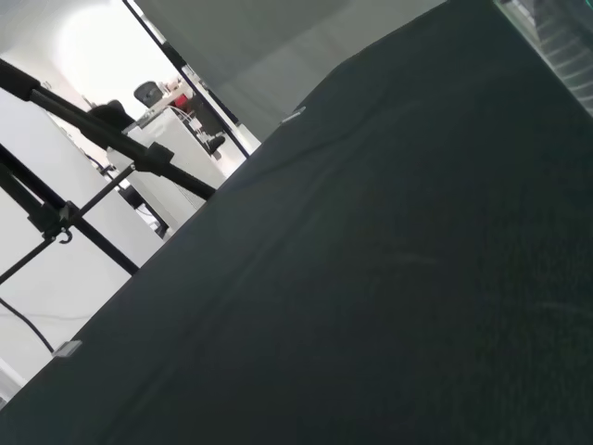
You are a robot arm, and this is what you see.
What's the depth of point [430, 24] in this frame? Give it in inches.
27.1 inches
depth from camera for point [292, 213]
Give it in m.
0.449 metres
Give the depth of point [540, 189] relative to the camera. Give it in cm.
26.0 centimetres
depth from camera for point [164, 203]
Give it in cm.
266.1 centimetres
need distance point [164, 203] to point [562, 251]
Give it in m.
2.553 metres
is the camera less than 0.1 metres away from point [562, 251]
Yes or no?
no
